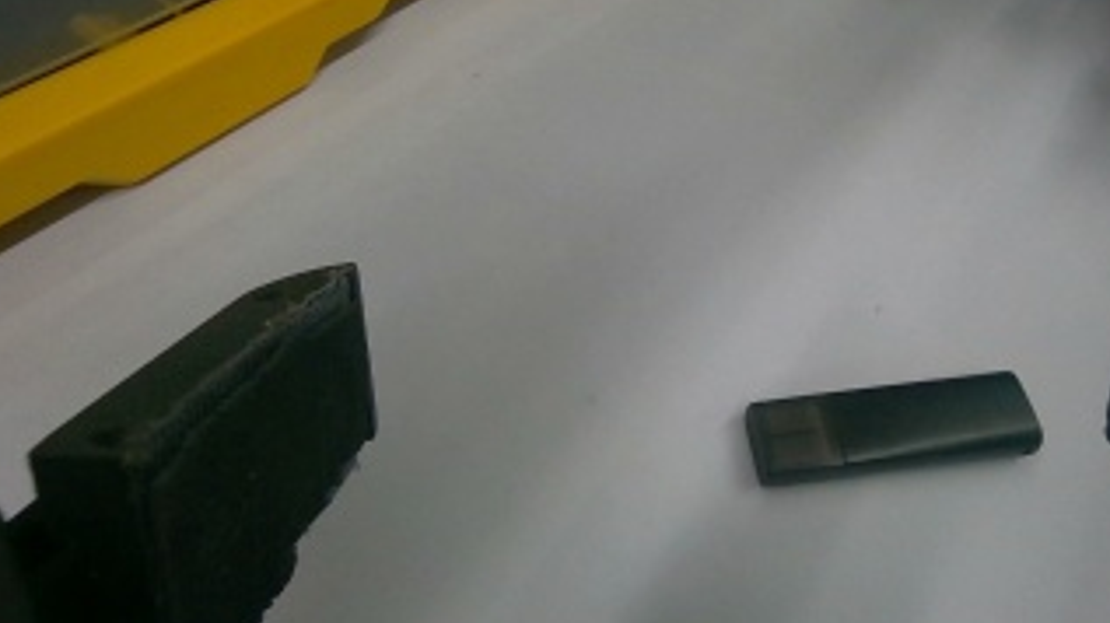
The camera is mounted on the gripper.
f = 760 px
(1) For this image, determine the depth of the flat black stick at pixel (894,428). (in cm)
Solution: 15.7 centimeters
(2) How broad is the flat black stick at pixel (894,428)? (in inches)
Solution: 0.6 inches
